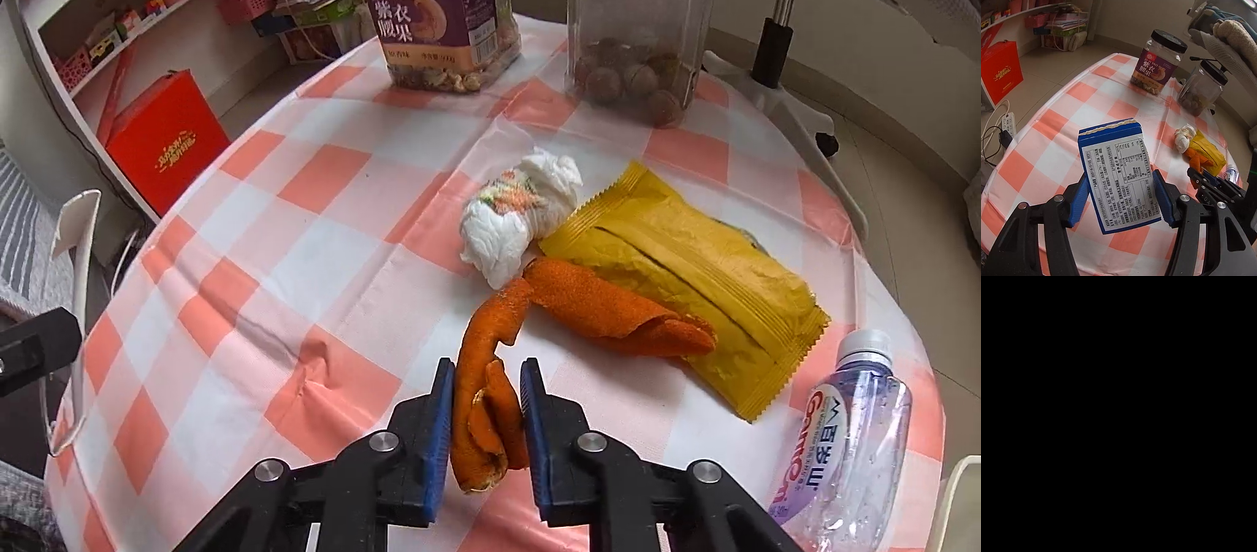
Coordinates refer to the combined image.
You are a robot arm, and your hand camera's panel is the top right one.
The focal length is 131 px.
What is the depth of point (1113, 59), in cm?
39.8
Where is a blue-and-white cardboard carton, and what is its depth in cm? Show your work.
Pixel: (1119, 180)
Opposite edges: (1087, 184), (1150, 168)
Apparent size = √((1150 − 1087)² + (184 − 168)²) = 65 px
Physical size ≈ 5.5 cm
Depth = focal length × physical size / apparent size = 131 × 5.5 / 65 = 11.1 cm
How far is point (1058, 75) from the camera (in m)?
0.671
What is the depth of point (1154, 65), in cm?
27.3
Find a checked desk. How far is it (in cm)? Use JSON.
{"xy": [1056, 131], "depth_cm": 22.3}
